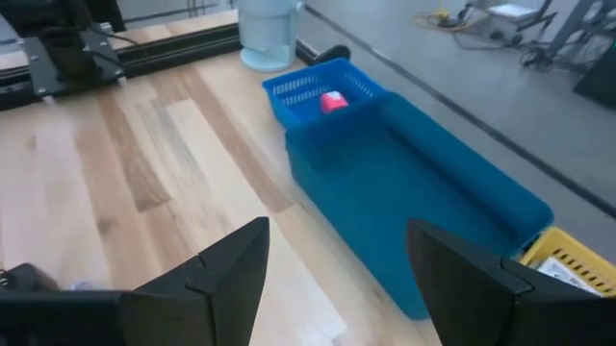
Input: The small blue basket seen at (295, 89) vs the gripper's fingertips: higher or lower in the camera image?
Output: higher
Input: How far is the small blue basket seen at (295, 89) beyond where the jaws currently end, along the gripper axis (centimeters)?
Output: around 41.1 centimeters
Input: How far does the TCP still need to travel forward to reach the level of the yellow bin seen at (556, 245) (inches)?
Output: around 6.9 inches
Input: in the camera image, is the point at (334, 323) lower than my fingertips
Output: yes
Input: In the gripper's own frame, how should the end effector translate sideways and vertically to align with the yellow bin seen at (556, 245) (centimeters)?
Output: right 24.2 centimeters, down 12.3 centimeters
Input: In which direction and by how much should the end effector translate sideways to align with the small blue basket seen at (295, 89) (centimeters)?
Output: left 3.2 centimeters
